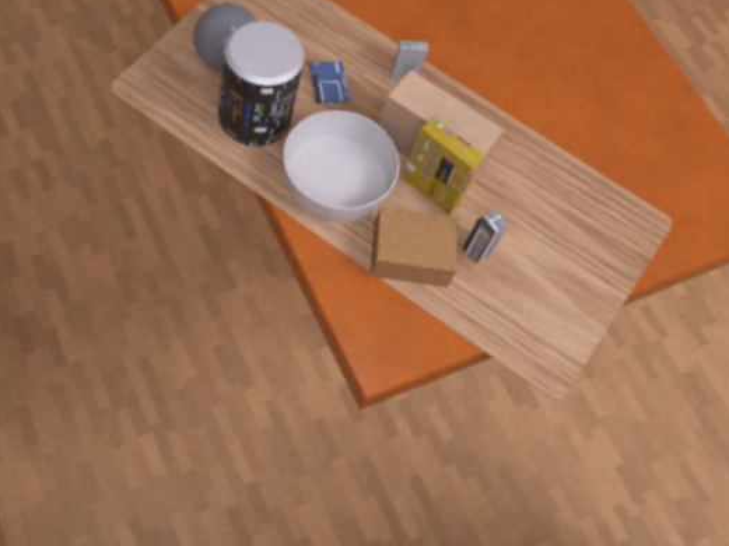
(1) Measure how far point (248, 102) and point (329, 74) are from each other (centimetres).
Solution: 14.5
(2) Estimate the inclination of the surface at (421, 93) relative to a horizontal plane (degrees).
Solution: 0
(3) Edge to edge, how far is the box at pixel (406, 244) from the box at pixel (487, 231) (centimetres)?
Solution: 1.3
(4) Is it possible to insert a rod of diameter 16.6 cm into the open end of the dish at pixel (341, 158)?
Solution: nope
